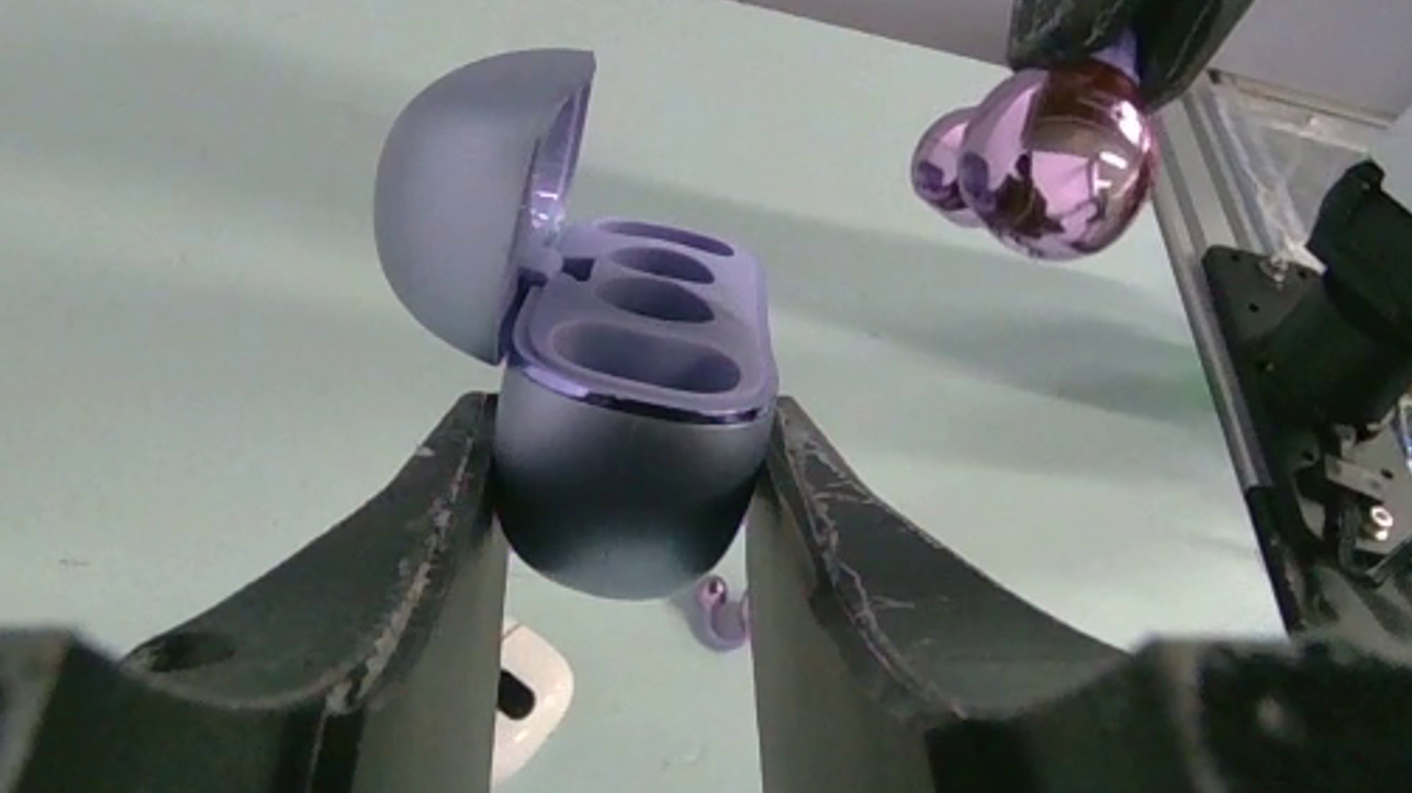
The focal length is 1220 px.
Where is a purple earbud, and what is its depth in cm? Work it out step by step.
Location: (1044, 153)
Edges: (1010, 77), (1066, 257)
Size in the image = sqrt((1066 - 1010)^2 + (257 - 77)^2) = 189 px
Real size: about 1.8 cm
Distance from the camera = focal length * real size / size in the image = 1220 * 1.8 / 189 = 11.6 cm
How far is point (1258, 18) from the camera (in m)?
0.810
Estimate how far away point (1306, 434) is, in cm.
57.3
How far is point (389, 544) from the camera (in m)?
0.092
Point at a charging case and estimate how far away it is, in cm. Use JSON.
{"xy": [614, 307], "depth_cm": 12.0}
